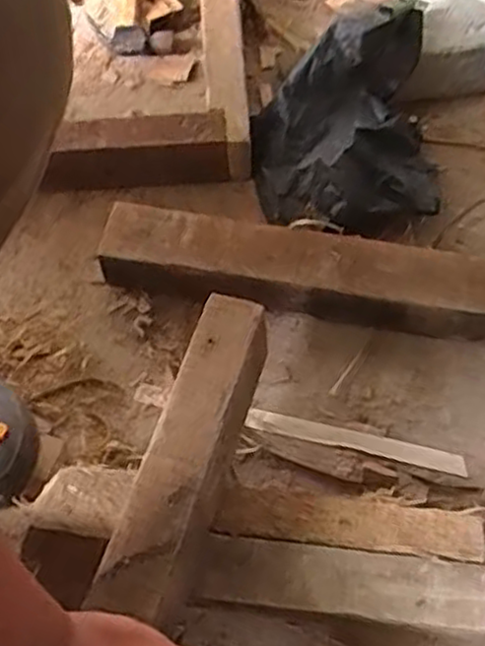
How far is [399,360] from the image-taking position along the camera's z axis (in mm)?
637

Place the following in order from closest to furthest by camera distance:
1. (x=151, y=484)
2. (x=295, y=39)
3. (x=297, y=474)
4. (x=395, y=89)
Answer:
1. (x=151, y=484)
2. (x=297, y=474)
3. (x=395, y=89)
4. (x=295, y=39)

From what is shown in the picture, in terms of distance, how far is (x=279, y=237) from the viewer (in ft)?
2.144

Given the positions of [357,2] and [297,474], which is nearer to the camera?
[297,474]

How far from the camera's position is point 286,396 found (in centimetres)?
61.7

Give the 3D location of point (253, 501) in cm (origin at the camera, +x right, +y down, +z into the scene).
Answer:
(0.8, 12.5, 50.4)

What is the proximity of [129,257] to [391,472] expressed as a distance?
0.288 meters

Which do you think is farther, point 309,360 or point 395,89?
point 395,89

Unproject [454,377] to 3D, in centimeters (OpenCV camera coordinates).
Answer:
(18.5, 4.8, 62.5)

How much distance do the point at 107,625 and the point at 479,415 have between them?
0.359 m

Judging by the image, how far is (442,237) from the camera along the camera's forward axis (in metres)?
0.686

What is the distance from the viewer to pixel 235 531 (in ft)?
1.623

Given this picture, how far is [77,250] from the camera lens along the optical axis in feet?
2.270

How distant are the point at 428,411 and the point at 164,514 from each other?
26.6 cm

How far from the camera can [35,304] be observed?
2.154 ft

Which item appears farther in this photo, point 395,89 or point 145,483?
point 395,89

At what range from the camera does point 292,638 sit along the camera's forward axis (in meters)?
0.513

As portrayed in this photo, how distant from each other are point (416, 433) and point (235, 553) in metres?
0.197

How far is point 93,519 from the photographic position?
1.651ft

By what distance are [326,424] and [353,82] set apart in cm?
35.0

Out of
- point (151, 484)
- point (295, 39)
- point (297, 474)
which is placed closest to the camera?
point (151, 484)

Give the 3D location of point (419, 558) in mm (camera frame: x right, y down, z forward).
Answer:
(120, 160, 484)

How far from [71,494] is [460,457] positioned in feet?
1.006
